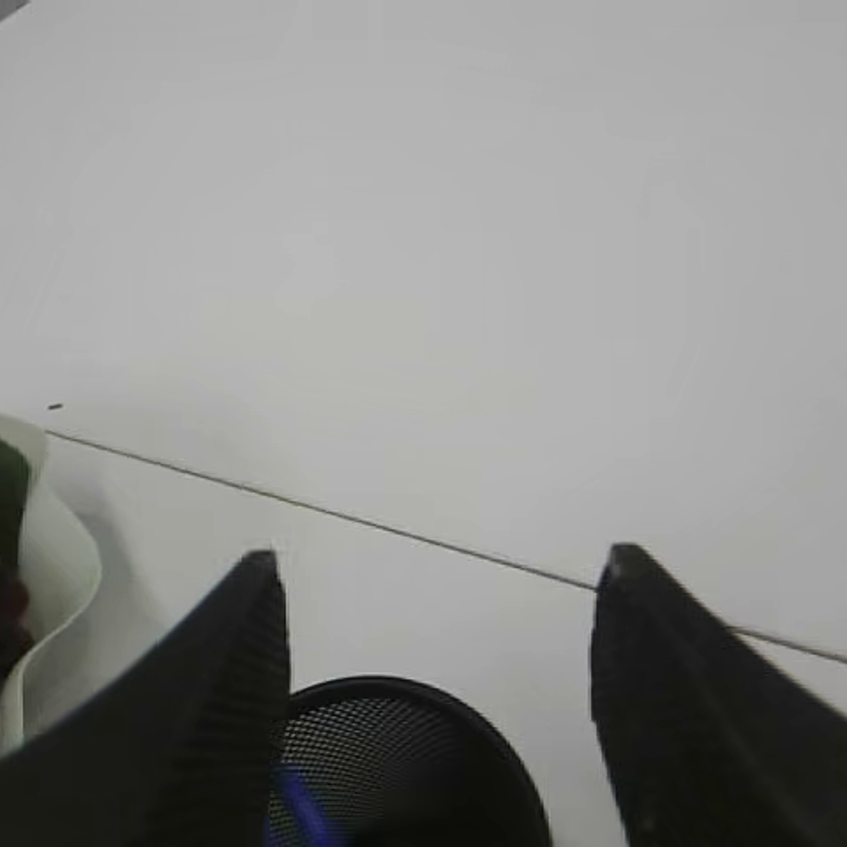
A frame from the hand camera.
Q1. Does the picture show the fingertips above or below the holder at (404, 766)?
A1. above

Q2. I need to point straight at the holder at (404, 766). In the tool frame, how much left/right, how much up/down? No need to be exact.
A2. left by 1cm, down by 9cm

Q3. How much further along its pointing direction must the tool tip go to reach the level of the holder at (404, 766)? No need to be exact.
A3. approximately 5cm

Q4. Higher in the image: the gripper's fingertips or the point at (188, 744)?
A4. the gripper's fingertips

